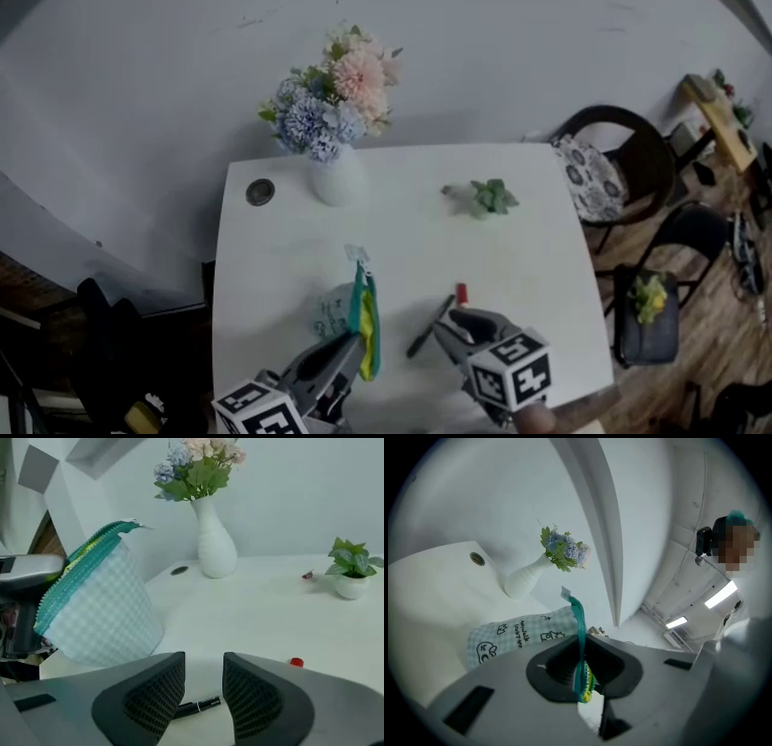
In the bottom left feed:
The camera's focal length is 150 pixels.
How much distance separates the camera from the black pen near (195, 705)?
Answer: ~14.5 cm
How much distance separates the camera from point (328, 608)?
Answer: ~18.4 cm
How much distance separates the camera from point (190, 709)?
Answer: ~14.2 cm
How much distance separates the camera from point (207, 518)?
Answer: ~32.5 cm
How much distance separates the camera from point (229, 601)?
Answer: ~29.5 cm
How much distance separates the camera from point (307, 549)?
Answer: ~47.9 cm
